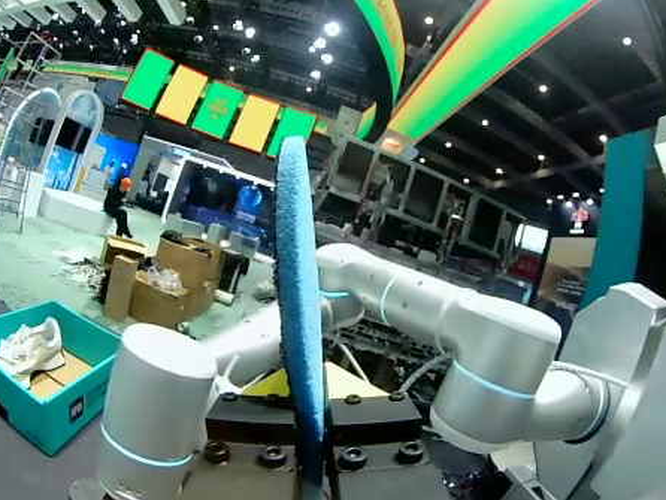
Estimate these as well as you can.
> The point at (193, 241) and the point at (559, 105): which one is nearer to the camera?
The point at (193, 241)
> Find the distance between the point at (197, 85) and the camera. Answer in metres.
5.98 m
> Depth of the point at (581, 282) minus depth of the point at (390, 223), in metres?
2.77 m
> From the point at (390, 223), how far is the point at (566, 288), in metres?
5.67 m
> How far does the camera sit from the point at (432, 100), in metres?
4.81 m
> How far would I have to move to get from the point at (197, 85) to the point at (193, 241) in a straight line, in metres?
4.75 m
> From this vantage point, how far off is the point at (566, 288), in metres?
5.50 m
